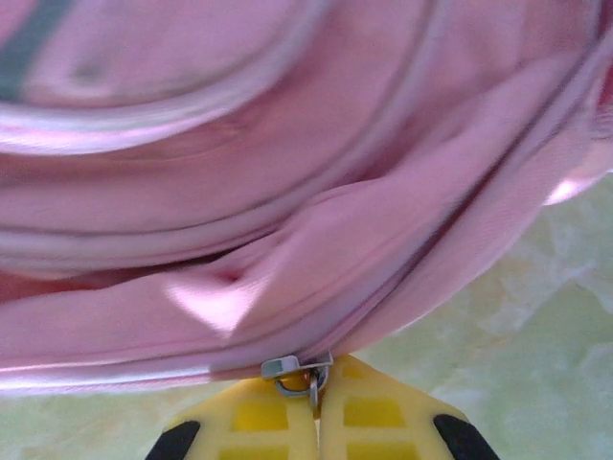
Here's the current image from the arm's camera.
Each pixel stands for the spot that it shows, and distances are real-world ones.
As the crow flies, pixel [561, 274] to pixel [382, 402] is 12.8 centimeters.
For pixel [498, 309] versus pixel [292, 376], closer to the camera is pixel [292, 376].
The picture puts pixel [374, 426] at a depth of 6.4 centimeters.
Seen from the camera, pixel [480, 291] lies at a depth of 15.6 centimeters.
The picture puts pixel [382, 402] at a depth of 7.0 centimeters.
